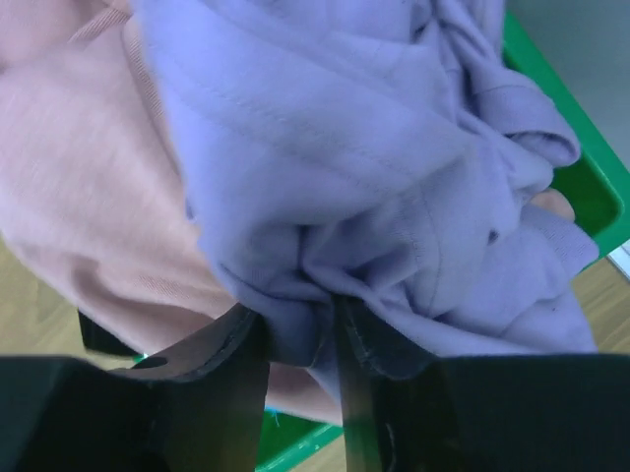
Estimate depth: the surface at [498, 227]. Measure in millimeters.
roughly 136 millimeters
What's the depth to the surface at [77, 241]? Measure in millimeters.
roughly 140 millimeters
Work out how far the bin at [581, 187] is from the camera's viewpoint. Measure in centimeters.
roughly 18.4 centimeters
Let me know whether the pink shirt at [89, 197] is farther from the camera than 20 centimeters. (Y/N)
N
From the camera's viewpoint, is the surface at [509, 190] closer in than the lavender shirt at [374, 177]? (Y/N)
N
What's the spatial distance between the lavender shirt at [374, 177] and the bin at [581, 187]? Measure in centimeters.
roughly 14.0 centimeters
